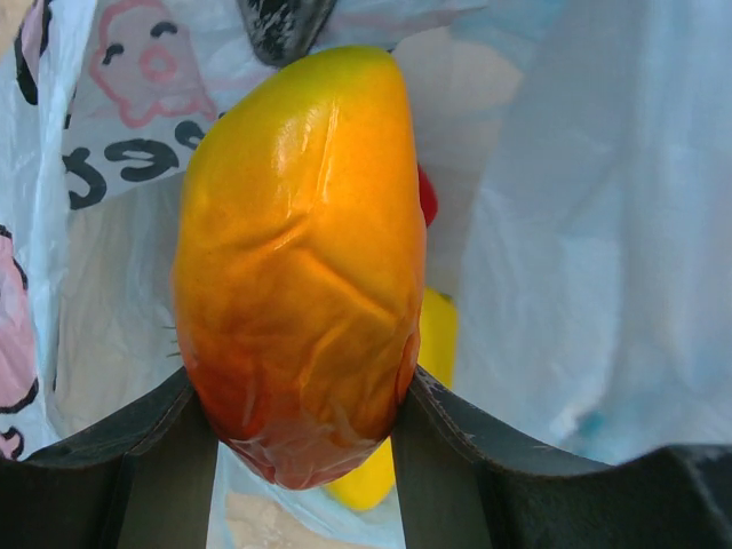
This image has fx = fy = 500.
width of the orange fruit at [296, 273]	45 millimetres.
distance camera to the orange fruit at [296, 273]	79 millimetres.
